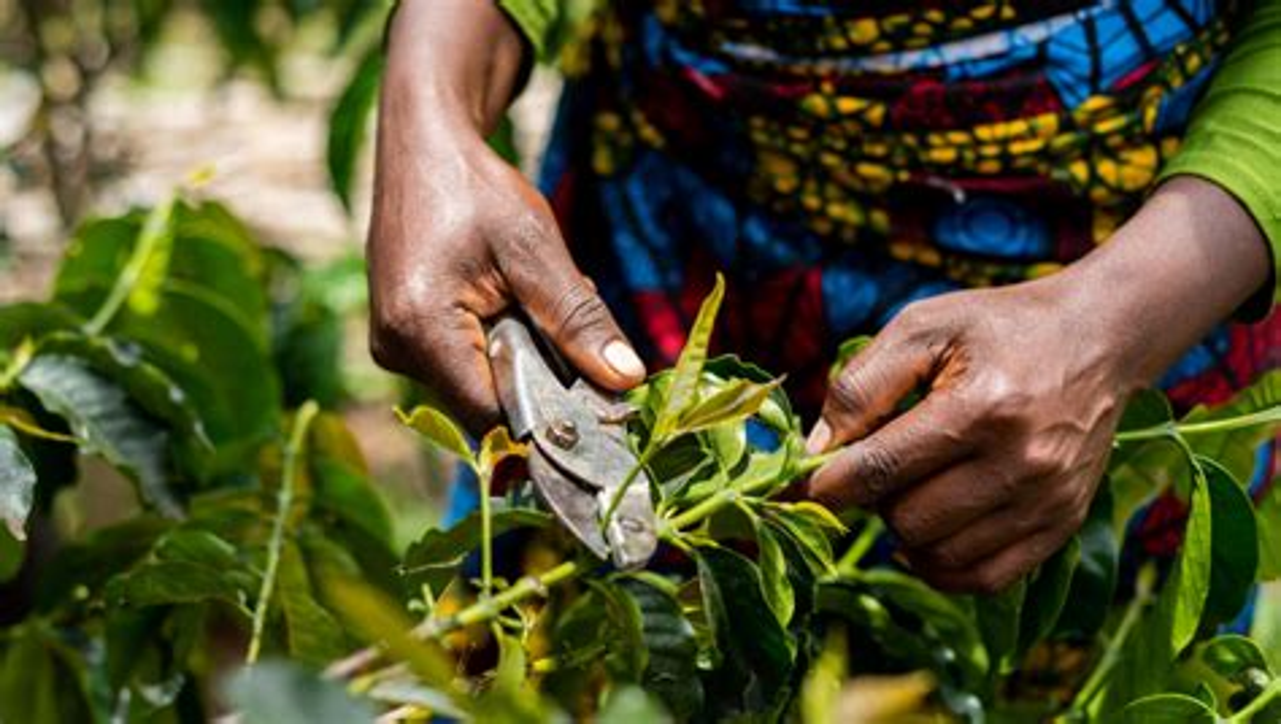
Question: Pick the nearer of the plant stem at x=279, y=522 and the pruning shears at x=574, y=447.
Answer: pruning shears

